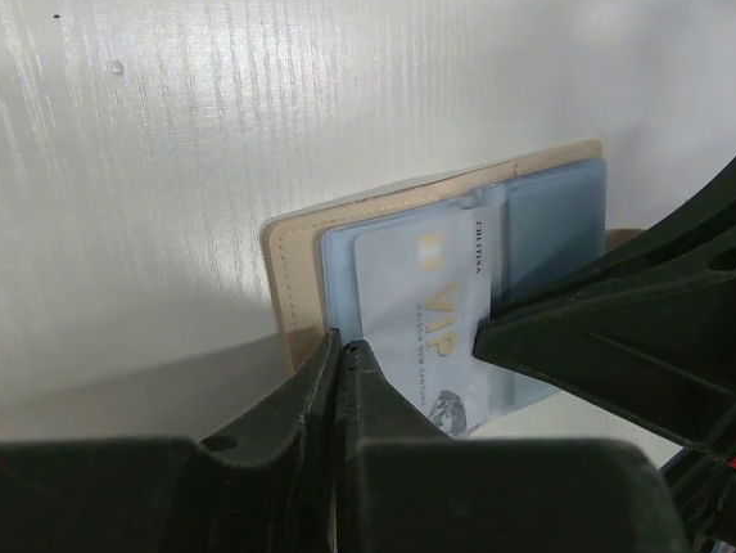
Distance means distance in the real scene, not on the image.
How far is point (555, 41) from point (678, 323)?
0.109m

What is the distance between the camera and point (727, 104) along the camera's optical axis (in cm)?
27.9

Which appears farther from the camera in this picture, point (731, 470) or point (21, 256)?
point (731, 470)

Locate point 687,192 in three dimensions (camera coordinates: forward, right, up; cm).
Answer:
(27.3, 17.4, 4.6)

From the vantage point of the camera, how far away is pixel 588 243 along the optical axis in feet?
0.687

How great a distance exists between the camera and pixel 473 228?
0.563 feet

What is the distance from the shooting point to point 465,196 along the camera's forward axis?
0.170m

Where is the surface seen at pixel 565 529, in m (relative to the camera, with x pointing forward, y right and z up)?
(0.029, 0.012, -0.015)

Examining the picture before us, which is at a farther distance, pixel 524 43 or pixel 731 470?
pixel 731 470

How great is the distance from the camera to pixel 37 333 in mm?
109

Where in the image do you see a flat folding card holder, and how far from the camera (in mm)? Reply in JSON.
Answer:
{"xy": [289, 250], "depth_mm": 140}

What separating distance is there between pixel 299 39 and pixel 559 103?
11.2 cm

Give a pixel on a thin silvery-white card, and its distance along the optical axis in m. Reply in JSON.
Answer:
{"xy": [423, 320], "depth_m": 0.167}

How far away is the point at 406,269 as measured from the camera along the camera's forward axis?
0.522 ft

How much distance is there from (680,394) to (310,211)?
0.132m

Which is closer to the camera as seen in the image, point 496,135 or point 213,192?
point 213,192

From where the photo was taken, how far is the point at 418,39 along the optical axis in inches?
5.94

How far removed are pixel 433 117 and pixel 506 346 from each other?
0.081 meters

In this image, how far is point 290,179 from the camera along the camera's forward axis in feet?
0.447
